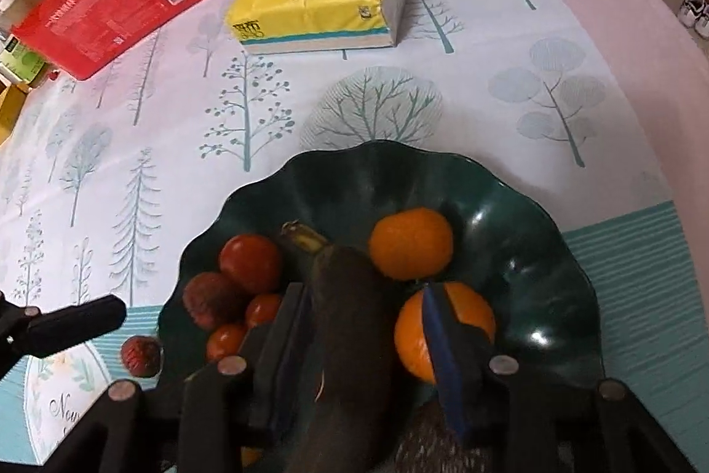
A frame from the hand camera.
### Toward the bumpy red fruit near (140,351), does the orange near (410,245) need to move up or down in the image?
Down

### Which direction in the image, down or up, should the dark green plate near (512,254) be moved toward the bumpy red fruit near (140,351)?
Down

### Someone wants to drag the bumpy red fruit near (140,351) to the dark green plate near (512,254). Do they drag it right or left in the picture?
Right

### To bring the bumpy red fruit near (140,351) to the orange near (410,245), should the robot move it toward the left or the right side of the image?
Right

